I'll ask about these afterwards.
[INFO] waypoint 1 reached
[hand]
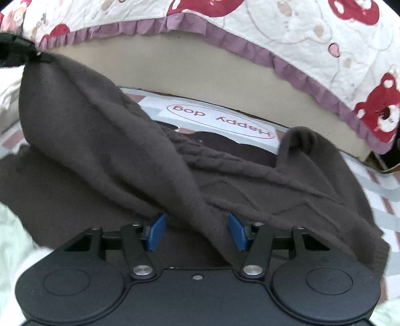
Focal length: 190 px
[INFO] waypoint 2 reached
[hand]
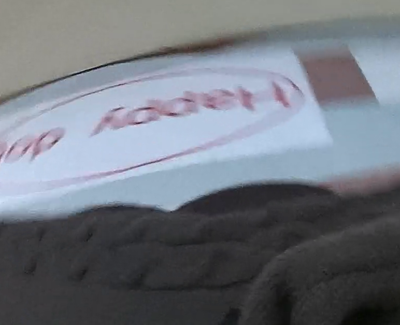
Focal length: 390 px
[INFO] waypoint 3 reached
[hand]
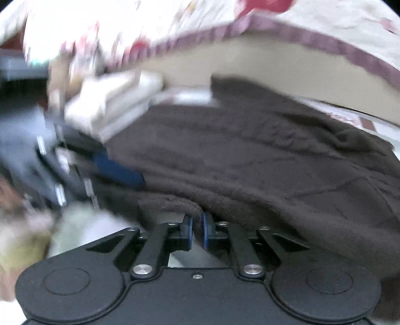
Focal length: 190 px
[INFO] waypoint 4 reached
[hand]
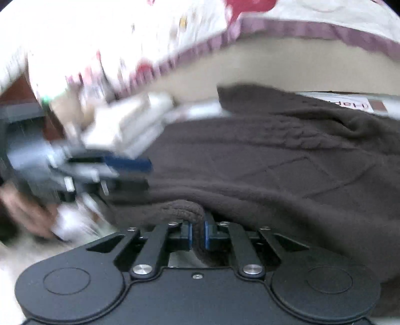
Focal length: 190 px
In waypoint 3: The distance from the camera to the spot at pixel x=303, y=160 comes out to 25.0 cm.
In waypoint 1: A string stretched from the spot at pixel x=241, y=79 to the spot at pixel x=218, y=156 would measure 28.5 cm.
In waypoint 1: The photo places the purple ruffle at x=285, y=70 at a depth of 37.7 cm.
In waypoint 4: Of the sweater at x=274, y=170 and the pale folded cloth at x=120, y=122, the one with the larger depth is the pale folded cloth.
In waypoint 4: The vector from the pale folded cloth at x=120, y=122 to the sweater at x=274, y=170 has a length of 51.0 cm.
